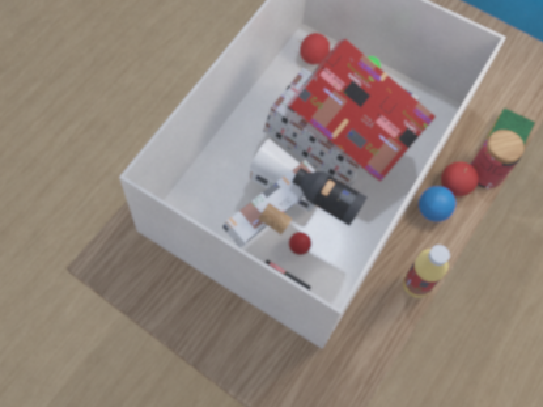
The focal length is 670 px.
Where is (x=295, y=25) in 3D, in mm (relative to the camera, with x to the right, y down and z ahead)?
(51, -383, 1426)

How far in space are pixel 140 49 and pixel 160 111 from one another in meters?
0.300

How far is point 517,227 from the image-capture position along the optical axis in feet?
7.507

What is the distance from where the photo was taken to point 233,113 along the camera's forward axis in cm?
135.8

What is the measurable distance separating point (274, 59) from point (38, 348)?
3.960ft

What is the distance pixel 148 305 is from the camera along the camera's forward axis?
1182 mm

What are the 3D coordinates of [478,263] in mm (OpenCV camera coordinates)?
(675, 196, 2224)

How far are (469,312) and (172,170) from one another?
4.250ft

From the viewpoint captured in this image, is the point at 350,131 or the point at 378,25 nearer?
the point at 350,131

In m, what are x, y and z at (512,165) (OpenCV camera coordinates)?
(0.436, -0.069, 1.229)

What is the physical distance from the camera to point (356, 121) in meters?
1.171

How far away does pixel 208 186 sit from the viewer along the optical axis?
128.5cm

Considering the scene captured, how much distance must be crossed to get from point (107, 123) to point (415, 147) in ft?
4.494

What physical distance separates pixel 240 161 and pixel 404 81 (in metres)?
0.398

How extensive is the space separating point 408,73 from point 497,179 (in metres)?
0.297

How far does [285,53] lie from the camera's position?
4.691 feet

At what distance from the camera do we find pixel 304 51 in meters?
1.376

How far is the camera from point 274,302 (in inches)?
43.74

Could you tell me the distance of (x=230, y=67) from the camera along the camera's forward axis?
1214mm
